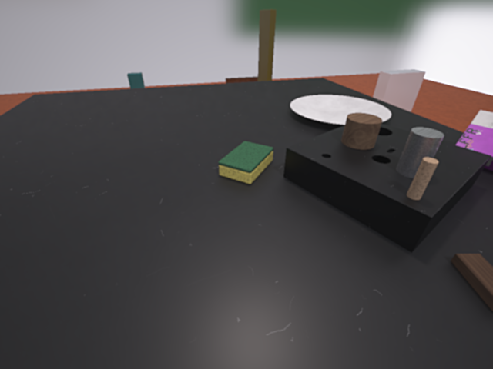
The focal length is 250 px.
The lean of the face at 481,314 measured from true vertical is 90 degrees.
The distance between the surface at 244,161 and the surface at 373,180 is 18.6 cm.
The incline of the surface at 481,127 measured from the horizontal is 37 degrees.
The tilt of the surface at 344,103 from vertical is 73 degrees.
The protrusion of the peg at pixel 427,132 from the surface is 5.4 cm.
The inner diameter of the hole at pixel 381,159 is 2.5 cm.
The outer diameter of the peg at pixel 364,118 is 4.9 cm.
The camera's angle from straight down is 56 degrees.
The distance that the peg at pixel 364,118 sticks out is 4.0 cm.
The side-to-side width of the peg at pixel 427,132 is 3.3 cm.
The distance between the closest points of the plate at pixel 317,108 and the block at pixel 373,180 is 4.7 cm.
